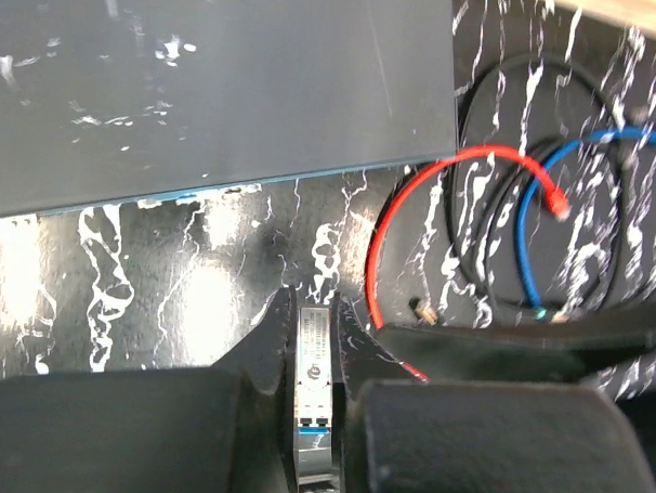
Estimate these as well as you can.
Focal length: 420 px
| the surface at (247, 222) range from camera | 31cm. |
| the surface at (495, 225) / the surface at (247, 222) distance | 23cm. |
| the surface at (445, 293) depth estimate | 40cm. |
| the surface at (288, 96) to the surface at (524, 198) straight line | 26cm. |
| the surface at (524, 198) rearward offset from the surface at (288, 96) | 14cm. |
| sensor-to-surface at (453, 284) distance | 40cm. |
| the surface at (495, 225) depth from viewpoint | 40cm. |
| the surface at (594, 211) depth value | 46cm. |
